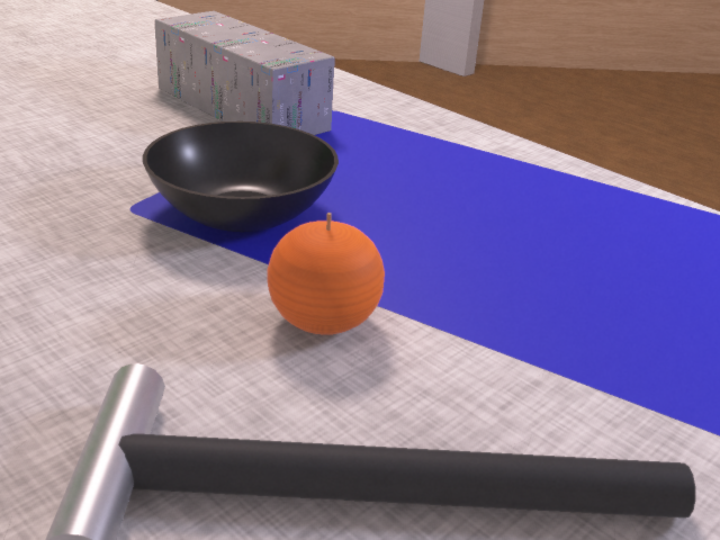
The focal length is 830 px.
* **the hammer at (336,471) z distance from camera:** 371 mm
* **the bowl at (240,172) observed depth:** 662 mm
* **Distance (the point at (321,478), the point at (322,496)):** 10 mm
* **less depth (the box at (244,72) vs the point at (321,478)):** the point at (321,478)
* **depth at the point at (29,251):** 559 mm
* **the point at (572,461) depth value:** 381 mm
